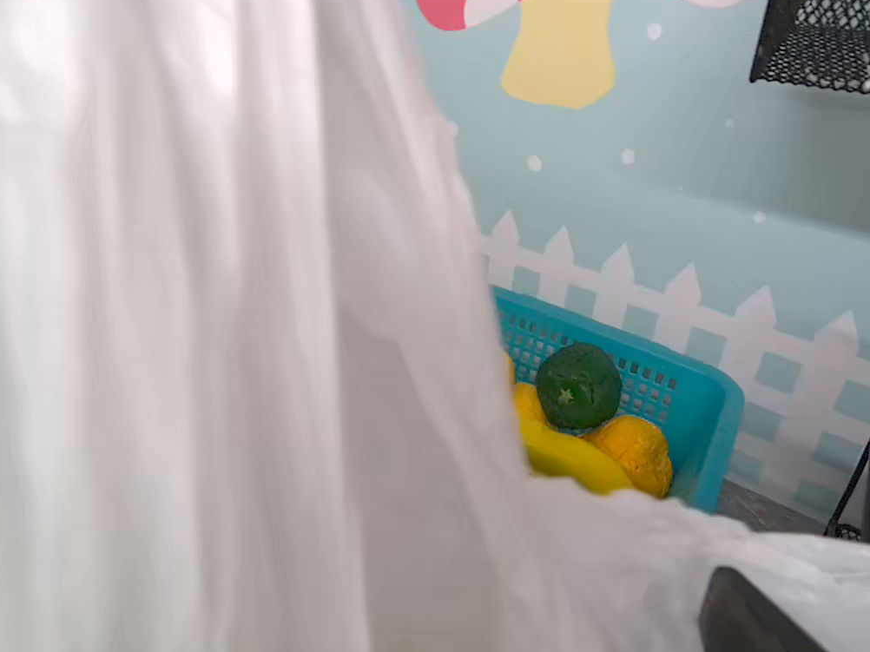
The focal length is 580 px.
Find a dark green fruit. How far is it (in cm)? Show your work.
Location: (577, 382)
Edges: (541, 406), (615, 369)
Size in the image = sqrt((615 - 541)**2 + (406 - 369)**2) = 83 px
Real size ~ 6.6 cm
Depth = focal length * real size / size in the image = 580 * 6.6 / 83 = 46.1 cm
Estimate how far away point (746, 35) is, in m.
0.437
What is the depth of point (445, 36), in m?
0.572
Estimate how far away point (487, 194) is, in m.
0.604
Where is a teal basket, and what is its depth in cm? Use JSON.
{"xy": [675, 390], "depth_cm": 47.6}
